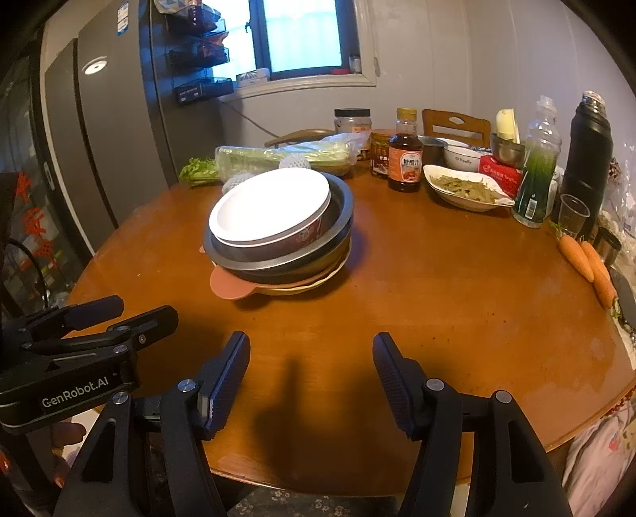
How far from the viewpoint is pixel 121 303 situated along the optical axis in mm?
162

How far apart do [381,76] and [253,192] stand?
1.372 meters

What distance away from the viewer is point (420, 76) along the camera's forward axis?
97.6 cm

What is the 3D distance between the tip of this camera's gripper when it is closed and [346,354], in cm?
6.1

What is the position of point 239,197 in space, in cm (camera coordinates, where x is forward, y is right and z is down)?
(22.1, -7.2, -7.2)

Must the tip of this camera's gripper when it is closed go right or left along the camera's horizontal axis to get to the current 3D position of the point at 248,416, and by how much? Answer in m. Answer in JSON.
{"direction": "left", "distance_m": 0.046}

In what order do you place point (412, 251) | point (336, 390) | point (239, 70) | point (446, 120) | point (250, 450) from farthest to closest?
point (239, 70), point (446, 120), point (412, 251), point (336, 390), point (250, 450)

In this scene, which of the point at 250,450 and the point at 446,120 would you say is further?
the point at 446,120

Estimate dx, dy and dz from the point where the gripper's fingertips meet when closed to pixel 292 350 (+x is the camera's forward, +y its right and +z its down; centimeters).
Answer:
(5.7, -1.8, 2.6)

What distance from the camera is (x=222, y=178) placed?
48.1 cm

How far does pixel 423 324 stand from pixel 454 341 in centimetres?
3.2

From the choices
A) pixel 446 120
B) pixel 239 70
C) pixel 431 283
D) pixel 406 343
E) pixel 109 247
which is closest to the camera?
pixel 406 343

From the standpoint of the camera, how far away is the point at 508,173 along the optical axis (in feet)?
1.122

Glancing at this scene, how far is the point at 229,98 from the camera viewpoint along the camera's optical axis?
44.95 inches

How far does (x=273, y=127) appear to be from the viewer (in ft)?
4.182

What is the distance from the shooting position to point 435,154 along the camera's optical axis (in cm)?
48.9

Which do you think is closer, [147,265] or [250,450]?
[250,450]

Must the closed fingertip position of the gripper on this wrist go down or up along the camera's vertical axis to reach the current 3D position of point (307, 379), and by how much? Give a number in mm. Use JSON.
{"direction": "down", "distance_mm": 42}

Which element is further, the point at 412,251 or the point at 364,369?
the point at 412,251

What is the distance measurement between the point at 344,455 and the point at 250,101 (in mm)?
1578

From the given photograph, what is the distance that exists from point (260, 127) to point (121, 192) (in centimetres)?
87.8

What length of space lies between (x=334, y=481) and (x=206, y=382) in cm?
10.6

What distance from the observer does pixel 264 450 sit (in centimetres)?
12.6

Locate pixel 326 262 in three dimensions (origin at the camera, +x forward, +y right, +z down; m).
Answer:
(0.196, 0.010, -0.007)

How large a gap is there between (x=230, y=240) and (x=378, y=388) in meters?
0.153

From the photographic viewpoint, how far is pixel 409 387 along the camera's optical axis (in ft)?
0.239

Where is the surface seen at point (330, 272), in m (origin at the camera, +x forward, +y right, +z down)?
(0.208, 0.015, 0.001)
